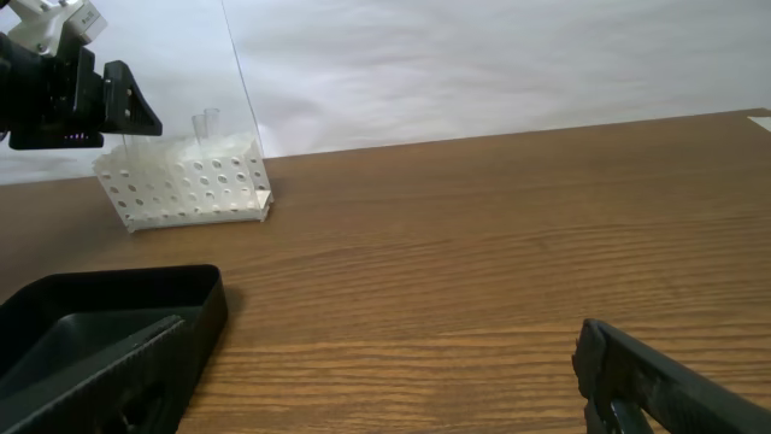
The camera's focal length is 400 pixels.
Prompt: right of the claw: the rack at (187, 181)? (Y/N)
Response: N

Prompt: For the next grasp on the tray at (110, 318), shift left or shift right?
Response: left

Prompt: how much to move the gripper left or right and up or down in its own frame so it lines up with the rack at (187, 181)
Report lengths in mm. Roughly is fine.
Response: left by 233 and down by 101

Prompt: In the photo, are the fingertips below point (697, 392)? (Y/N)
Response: N

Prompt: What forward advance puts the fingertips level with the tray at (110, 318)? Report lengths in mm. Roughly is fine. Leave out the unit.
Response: 194

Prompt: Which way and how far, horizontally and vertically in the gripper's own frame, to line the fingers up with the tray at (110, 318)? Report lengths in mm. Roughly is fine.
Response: left by 254 and down by 175

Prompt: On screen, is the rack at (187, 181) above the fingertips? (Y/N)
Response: Y

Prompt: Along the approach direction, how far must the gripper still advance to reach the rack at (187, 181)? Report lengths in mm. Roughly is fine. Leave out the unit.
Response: 343

